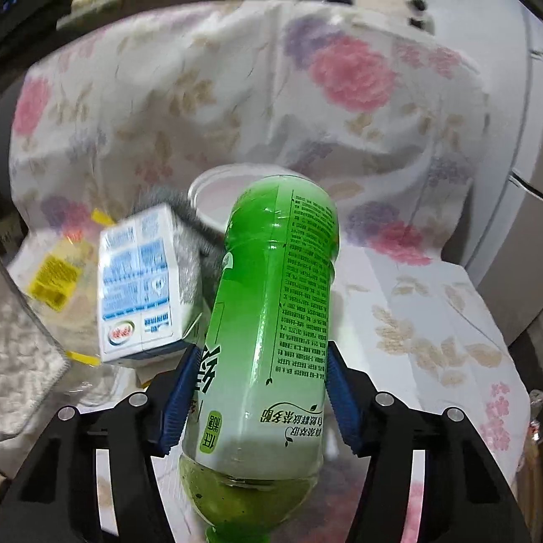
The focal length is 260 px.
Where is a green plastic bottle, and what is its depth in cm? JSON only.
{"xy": [274, 318], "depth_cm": 10.0}
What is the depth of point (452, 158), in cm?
24.3
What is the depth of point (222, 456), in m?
0.077
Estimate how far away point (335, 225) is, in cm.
13.5
